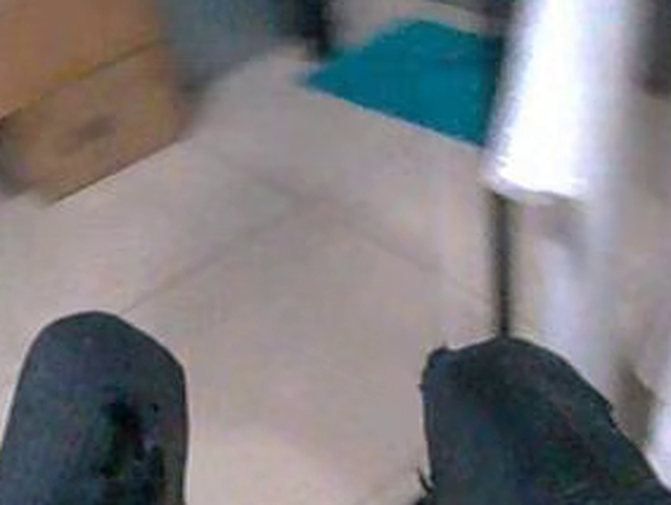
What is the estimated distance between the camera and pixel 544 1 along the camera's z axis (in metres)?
0.600

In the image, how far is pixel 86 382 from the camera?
0.254ft

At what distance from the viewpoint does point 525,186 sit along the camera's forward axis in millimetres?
641

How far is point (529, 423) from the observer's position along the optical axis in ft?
0.265
